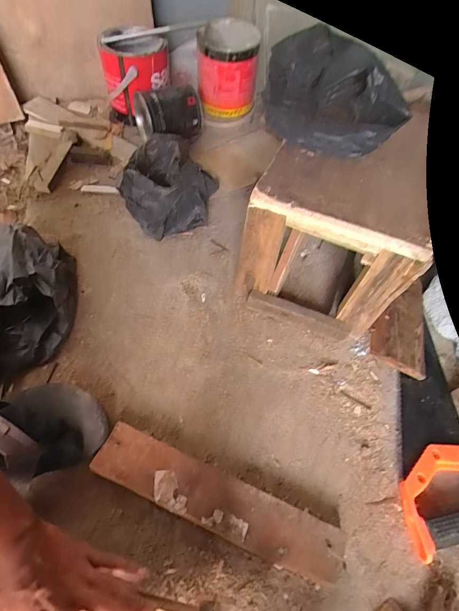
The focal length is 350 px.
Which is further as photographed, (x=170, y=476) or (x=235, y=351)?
(x=235, y=351)

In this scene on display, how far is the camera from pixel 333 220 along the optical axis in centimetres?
42.4

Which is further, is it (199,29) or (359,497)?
(199,29)

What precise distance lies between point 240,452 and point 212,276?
1.002 feet

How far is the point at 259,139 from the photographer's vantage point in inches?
34.85

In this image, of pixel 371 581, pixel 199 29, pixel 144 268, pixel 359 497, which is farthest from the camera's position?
pixel 199 29

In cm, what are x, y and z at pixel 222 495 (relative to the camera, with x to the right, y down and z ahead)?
(-0.9, 23.0, 41.6)

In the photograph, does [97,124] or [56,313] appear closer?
[56,313]

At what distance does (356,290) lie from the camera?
0.499 metres

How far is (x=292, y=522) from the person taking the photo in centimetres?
40.8

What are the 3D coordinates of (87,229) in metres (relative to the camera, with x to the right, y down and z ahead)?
(-0.275, -0.146, 0.675)

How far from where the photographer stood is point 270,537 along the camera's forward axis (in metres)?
0.398

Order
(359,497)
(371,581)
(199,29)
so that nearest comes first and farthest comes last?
(371,581) → (359,497) → (199,29)

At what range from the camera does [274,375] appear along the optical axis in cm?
54.0

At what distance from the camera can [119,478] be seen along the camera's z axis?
41.9 centimetres

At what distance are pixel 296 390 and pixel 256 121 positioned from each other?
0.731 meters

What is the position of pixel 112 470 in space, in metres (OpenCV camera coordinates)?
(-0.144, 0.202, 0.422)

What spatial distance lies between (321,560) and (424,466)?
189mm

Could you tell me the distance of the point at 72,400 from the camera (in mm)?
455

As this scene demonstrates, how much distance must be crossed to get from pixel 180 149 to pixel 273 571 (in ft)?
2.097

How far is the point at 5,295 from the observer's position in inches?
21.16

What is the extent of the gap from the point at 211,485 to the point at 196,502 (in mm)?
26

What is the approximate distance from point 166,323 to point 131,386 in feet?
0.396
